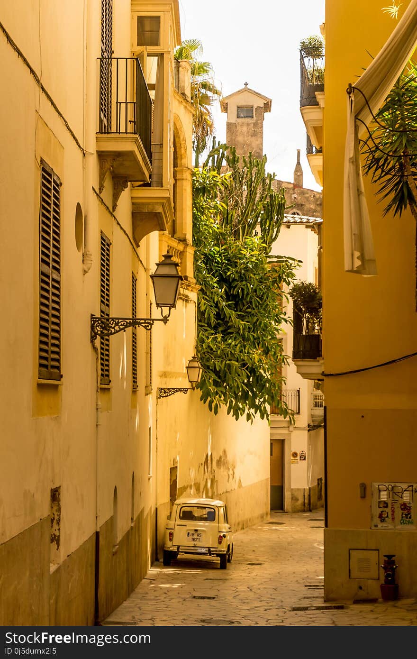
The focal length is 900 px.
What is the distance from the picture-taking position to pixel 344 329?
14344 millimetres

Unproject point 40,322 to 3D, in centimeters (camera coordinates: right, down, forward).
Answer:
(-141, -6, 755)

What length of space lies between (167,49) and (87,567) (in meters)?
8.83

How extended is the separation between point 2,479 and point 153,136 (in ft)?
32.5

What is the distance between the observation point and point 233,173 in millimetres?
31031

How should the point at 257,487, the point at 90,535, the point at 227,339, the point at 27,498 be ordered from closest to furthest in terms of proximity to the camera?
the point at 27,498, the point at 90,535, the point at 227,339, the point at 257,487

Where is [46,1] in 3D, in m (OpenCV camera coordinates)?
(-1.39, -2.83, 7.73)

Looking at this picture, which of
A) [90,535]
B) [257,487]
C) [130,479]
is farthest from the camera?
[257,487]

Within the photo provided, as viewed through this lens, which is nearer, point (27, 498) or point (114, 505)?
point (27, 498)

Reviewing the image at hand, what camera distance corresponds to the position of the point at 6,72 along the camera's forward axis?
6289 mm

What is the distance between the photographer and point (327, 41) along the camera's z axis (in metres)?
14.7

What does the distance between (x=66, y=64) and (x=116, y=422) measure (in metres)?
5.67

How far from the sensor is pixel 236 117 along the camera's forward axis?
154ft

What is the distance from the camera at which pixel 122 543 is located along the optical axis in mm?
13227

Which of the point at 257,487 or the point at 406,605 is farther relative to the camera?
the point at 257,487

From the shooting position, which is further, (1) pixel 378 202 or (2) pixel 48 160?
(1) pixel 378 202

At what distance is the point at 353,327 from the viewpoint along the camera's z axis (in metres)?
14.3

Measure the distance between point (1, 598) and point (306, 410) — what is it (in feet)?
106

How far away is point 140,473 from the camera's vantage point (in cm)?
1647

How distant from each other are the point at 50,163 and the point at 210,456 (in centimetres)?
1950

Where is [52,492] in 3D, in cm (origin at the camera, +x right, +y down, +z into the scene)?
(-141, 148, 813)

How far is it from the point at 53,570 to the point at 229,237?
2101 cm

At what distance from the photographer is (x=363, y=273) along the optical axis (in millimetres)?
9641
